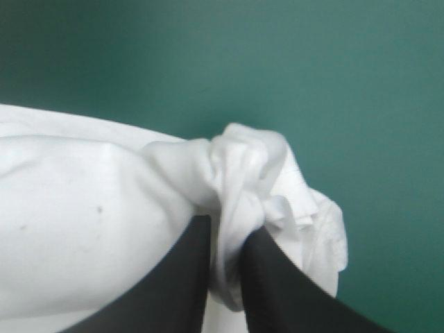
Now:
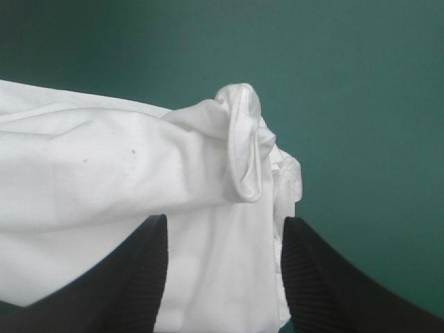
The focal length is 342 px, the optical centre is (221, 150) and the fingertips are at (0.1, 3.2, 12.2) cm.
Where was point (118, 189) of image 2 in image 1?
[72, 272]
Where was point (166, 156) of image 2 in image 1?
[147, 220]
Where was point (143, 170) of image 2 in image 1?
[113, 241]
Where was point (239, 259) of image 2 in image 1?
out of view
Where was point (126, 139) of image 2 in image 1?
[90, 189]
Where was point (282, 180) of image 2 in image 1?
[318, 239]
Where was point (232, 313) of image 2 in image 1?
out of view
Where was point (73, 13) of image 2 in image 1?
out of view
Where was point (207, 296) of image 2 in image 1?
out of view
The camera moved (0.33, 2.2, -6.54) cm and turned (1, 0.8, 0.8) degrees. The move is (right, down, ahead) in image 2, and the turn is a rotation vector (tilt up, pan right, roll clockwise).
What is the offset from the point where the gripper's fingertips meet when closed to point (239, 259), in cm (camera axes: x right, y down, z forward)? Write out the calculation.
Same point in image 1: out of view, so can't triangulate
Depth ~ 22.2 cm
Right of the camera = (x - centre x) * depth / focal length = (239 - 221) * 22.2 / 342 = 1.2 cm
Down from the camera = (y - centre y) * depth / focal length = (259 - 150) * 22.2 / 342 = 7.1 cm
Offset = (right, down, depth) - fingertips = (1.2, 7.1, 22.2) - (0.1, 3.2, 12.2) = (1.1, 3.9, 10.0) cm
Between the fingers? no
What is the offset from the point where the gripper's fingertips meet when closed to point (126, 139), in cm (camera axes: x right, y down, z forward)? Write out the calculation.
Same point in image 1: (90, 189)
Lens distortion: small
Without the rotation = (90, 189) rotated by (-1, -0.8, -0.8) degrees = (85, 197)
Parallax in y = 197 - 139 = 58 px
Pixels from centre = 197 - 150 = 47 px
Depth = (focal length * move down - pixels from centre * move ahead) / parallax = (342 * 2.2 - 47 * (-6.54)) / 58 = (752.4 - (-307.38)) / 58 = 1059.78 / 58 = 18.3 cm
Right of the camera = (x - centre x) * depth / focal length = (126 - 221) * 18.3 / 342 = -5.1 cm
Down from the camera = (y - centre y) * depth / focal length = (139 - 150) * 18.3 / 342 = -0.6 cm
Offset = (right, down, depth) - fingertips = (-5.1, -0.6, 18.3) - (0.1, 3.2, 12.2) = (-5.2, -3.8, 6.1) cm
Between the fingers? no
